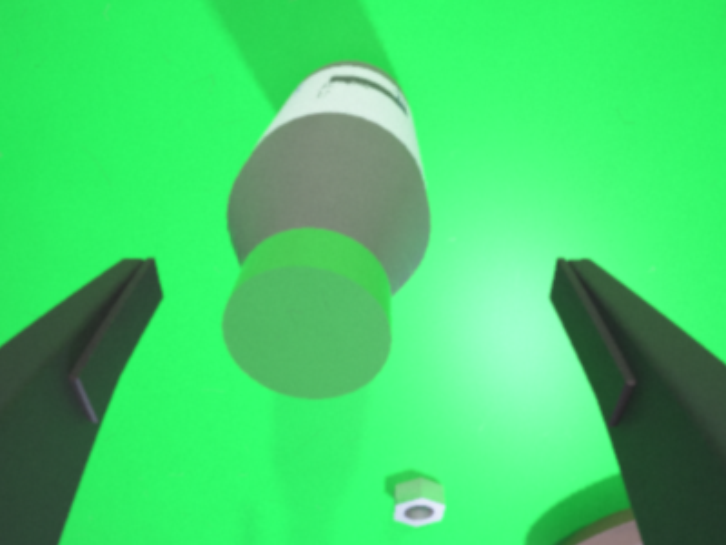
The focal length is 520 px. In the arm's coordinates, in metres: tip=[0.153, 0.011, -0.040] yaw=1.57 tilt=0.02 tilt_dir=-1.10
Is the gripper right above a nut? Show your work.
Nut: pixel (418, 495)
Spot straight below the gripper: (360, 206)
Offset right in the image ≈ 0.032 m
Offset up in the image ≈ -0.234 m
Image right, in the arm's axes = (cos(yaw), sin(yaw)) = (cos(1.57), sin(1.57)) = (0.001, 1.000)
Image up, in the arm's axes = (-sin(yaw), cos(yaw)) = (-1.000, 0.001)
Move = offset right × image right + offset up × image up = 0.032 × (0.001, 1.000) + (-0.234) × (-1.000, 0.001) = (0.234, 0.032) m
Goal = tip + move = (0.153, 0.011) + (0.234, 0.032) = (0.387, 0.043) m
Distance to move = √(0.234² + 0.032²) = 0.236 m
Lined up (within 0.02 m)? 0.236 ≥ 0.02, so no
